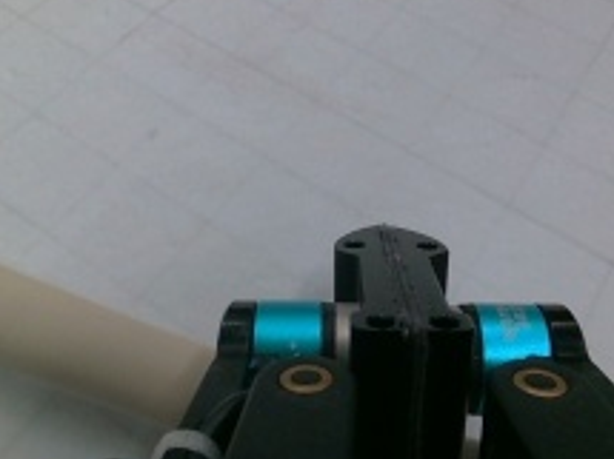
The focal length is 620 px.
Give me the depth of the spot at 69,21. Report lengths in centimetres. Roughly 15.1 cm.
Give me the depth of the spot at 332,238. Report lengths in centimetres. Roughly 12.3 cm.
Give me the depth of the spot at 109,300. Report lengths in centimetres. Roughly 11.4 cm.
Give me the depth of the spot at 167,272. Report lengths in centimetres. Roughly 11.8 cm.
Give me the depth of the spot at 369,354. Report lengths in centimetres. Roughly 7.4 cm.
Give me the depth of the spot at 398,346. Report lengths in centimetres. Roughly 7.3 cm.
